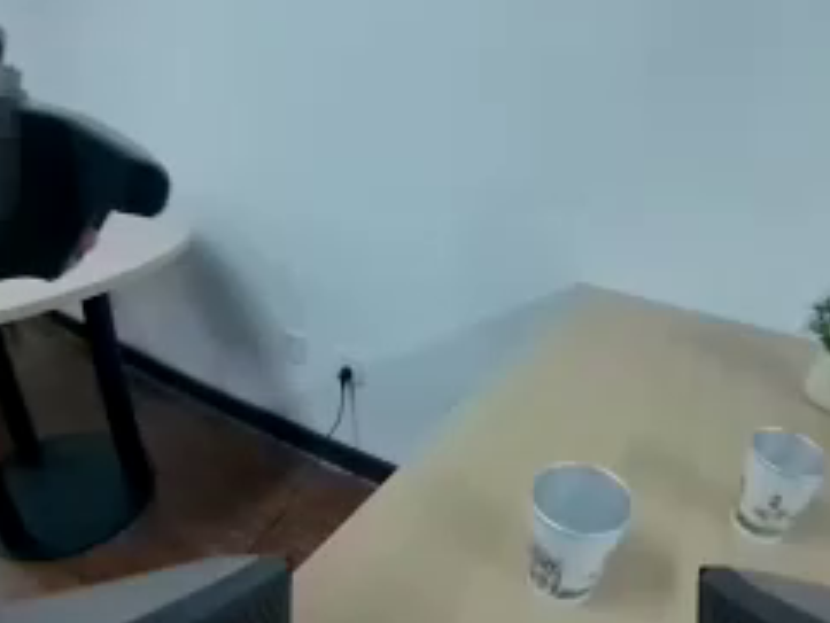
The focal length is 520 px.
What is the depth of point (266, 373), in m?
1.635
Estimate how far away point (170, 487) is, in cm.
146.1
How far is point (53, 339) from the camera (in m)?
2.220
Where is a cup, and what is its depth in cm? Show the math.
Location: (583, 511)
Edge pixels: (576, 601), (583, 467)
Size in pixels = √((583 - 576)² + (601 - 467)²) = 134 px
True size ≈ 10.6 cm
Depth = focal length · true size / size in pixels = 520 · 10.6 / 134 = 41.1 cm
